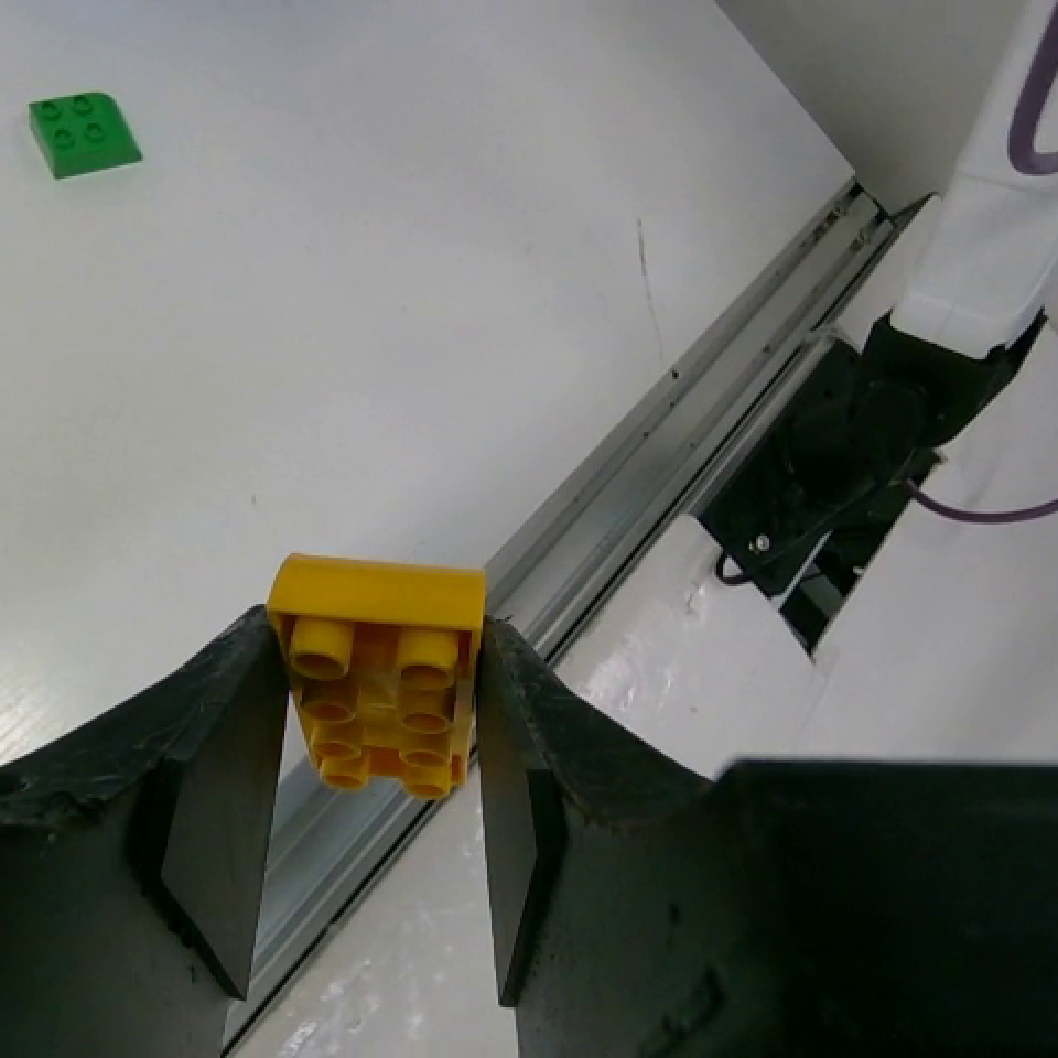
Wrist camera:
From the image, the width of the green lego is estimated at 4.4 centimeters.
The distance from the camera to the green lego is 42.9 centimeters.
